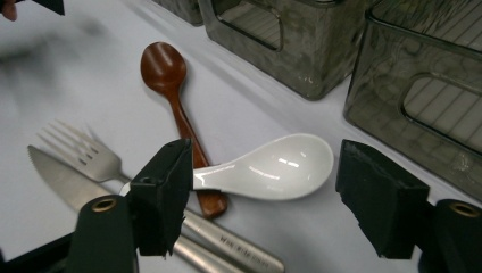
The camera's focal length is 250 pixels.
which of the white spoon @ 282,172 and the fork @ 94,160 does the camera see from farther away The fork is the more distant one.
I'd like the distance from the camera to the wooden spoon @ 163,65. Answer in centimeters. Somewhere near 22.0cm.
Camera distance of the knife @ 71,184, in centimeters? Close to 17.2cm.
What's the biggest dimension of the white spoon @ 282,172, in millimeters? 68mm, roughly.
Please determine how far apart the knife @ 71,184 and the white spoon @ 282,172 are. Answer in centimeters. They're about 14.7cm apart.
